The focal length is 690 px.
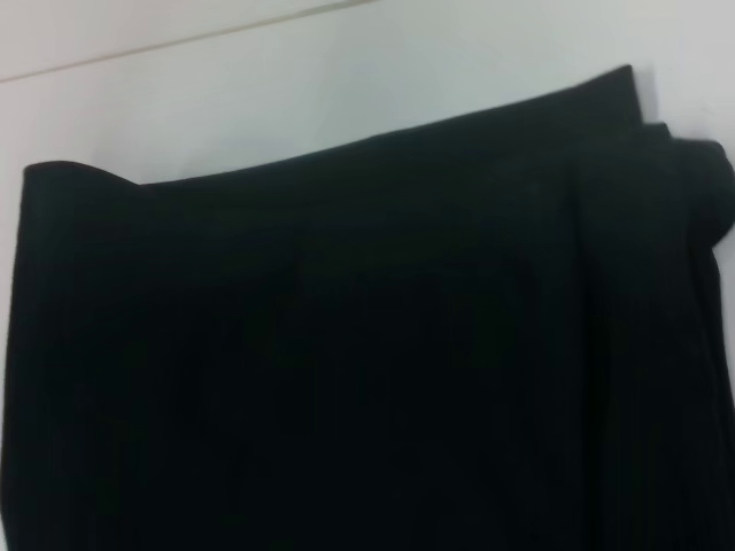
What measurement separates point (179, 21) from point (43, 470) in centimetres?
24.5

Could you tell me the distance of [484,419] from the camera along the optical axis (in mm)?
236

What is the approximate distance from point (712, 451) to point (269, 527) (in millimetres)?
155

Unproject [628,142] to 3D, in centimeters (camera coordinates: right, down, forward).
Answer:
(8.9, -4.7, 24.4)

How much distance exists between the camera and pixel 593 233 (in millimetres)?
236

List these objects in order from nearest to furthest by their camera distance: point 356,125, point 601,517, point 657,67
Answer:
point 601,517 < point 657,67 < point 356,125

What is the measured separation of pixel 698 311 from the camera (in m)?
0.217

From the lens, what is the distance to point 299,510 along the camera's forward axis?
0.846ft

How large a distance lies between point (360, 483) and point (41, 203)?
0.548 ft

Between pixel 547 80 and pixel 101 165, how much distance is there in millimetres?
240

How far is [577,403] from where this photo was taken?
0.224 m

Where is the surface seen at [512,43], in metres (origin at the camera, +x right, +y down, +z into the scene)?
(0.056, -0.094, 0.281)

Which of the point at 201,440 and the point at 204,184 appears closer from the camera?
the point at 201,440

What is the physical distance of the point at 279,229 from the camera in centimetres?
29.4

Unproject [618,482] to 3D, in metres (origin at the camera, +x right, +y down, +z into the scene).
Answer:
(0.074, 0.062, 0.212)

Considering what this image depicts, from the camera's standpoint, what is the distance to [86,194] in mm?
284

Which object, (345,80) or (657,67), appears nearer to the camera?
(657,67)

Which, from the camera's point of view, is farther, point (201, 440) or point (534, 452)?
point (201, 440)

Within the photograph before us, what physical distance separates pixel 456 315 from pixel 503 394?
33 millimetres

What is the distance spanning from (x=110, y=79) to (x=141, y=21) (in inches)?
1.52

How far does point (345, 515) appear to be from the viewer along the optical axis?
0.816ft

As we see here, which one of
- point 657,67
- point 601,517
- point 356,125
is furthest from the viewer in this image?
point 356,125

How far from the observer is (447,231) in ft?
0.852
